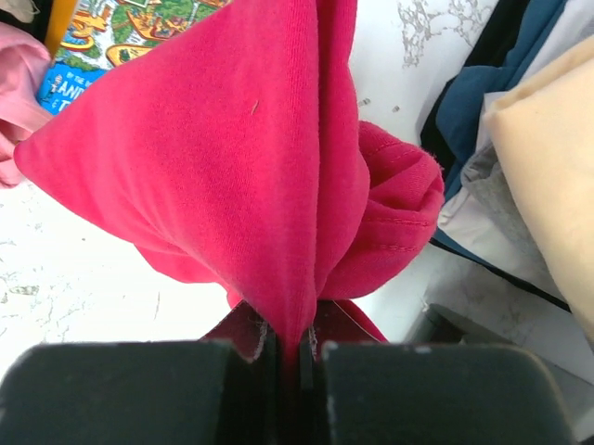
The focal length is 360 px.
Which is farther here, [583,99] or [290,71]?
[583,99]

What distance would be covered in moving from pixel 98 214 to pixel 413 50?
0.26 m

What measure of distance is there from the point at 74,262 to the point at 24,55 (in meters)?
0.16

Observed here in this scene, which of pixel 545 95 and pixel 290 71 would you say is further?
pixel 545 95

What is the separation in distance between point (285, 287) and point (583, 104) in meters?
0.17

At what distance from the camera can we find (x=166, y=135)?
114 mm

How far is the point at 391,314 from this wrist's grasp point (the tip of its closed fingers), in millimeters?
193

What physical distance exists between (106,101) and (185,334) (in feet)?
0.78

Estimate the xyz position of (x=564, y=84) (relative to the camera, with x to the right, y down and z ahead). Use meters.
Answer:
(0.121, -0.062, 0.161)

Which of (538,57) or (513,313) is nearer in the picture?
(538,57)

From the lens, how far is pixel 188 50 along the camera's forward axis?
0.11m

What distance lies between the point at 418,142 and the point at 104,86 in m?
0.23

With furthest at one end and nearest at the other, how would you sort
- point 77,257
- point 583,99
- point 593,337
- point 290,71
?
point 77,257, point 593,337, point 583,99, point 290,71

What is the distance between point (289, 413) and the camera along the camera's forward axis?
7.7 cm

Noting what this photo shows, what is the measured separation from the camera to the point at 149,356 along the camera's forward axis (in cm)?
3.3

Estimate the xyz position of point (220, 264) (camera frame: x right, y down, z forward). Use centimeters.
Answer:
(-2.0, 1.1, 9.7)

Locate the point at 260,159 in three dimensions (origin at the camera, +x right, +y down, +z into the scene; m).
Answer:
(-0.009, -0.017, 0.096)

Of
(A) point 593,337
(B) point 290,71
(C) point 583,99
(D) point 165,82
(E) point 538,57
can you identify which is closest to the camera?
(B) point 290,71

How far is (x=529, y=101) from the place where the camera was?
162mm

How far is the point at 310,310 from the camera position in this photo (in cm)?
8.8

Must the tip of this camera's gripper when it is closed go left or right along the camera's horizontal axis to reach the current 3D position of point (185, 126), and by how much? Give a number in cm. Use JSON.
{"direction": "left", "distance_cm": 3.2}

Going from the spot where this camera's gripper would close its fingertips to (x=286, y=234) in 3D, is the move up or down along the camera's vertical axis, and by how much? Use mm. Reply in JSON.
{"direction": "up", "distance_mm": 18}

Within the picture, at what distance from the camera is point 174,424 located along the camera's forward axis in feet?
0.10

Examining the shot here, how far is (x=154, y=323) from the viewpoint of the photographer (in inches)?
12.44

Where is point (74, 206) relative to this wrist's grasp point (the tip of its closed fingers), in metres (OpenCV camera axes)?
(-0.094, -0.028, 0.007)

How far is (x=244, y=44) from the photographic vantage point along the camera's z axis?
0.10 meters
